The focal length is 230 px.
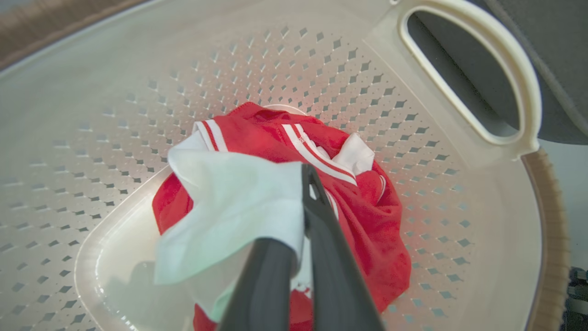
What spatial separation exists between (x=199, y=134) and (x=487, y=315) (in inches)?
8.26

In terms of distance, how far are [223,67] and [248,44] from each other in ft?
0.066

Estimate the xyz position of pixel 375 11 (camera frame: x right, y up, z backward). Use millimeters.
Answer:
(47, 86, -129)

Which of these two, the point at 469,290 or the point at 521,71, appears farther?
the point at 469,290

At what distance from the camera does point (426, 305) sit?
0.155 metres

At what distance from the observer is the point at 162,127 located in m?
0.138

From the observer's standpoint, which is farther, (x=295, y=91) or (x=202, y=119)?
(x=295, y=91)

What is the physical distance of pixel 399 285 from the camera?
0.554 ft

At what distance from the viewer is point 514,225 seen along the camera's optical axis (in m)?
0.135

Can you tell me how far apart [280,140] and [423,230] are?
14.5 cm

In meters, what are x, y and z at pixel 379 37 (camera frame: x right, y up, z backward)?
(0.053, 0.077, -0.140)

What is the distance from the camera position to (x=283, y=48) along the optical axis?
0.492 ft

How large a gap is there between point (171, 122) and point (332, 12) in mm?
119

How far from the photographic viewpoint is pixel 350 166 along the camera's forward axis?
205mm

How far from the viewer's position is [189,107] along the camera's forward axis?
14.3cm

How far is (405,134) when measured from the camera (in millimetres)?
178

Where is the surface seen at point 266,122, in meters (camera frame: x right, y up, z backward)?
(-0.023, 0.031, -0.192)

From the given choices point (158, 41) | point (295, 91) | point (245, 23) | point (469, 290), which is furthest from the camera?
point (295, 91)

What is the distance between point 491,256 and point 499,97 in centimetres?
24.2

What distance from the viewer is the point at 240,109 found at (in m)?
0.184

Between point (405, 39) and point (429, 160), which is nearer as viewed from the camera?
point (405, 39)

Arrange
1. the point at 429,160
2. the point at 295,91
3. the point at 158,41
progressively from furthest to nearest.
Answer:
the point at 295,91 > the point at 429,160 > the point at 158,41

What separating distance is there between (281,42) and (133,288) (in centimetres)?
22.0
